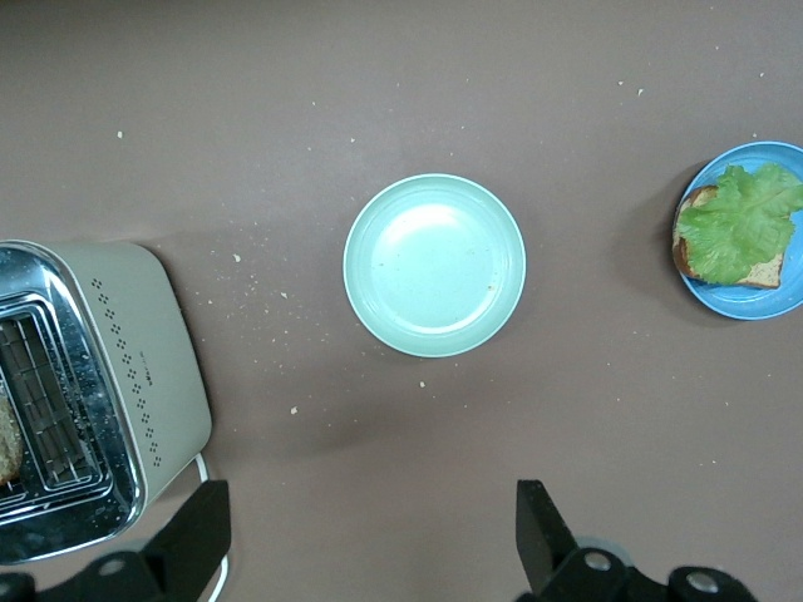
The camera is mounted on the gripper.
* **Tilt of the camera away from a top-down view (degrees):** 7
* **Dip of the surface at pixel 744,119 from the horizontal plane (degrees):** 0
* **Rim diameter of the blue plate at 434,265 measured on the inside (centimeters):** 18.5
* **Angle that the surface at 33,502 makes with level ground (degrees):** 4
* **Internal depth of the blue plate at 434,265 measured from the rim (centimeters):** 1.5
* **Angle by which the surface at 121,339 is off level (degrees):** 89
